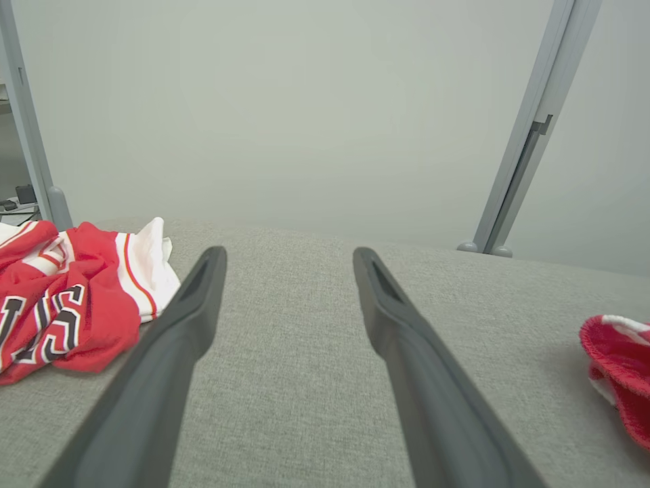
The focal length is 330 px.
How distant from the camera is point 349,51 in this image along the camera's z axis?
1.808ft

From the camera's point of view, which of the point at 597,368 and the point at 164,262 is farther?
the point at 164,262

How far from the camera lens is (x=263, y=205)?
70.3 cm

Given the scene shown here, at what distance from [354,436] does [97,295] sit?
0.198m

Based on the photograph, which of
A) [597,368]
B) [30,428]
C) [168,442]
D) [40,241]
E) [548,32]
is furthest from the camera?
[548,32]

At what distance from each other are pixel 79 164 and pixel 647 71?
3.562ft

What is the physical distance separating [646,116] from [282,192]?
648 mm

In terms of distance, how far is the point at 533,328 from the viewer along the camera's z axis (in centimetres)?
28.2

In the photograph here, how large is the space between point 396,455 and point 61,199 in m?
0.901

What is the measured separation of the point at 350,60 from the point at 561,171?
42.9cm

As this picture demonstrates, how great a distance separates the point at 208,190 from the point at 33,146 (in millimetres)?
443

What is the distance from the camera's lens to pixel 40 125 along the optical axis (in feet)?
2.159

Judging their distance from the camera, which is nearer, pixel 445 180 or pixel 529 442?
pixel 529 442

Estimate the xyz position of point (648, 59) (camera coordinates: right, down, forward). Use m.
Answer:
(0.511, -0.291, 0.521)

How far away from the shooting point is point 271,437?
0.181 meters

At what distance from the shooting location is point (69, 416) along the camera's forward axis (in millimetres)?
176

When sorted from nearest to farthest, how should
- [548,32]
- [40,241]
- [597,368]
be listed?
[597,368] → [40,241] → [548,32]

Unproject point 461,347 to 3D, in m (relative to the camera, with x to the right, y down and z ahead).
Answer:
(0.101, 0.076, 0.254)

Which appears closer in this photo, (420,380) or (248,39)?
(420,380)

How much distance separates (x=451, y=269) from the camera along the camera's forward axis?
0.365 metres

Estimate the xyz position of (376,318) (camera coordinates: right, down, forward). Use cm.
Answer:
(1.3, 1.8, 8.2)

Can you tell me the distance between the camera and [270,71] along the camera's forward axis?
57.5 centimetres

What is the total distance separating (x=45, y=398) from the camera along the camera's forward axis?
0.602 feet
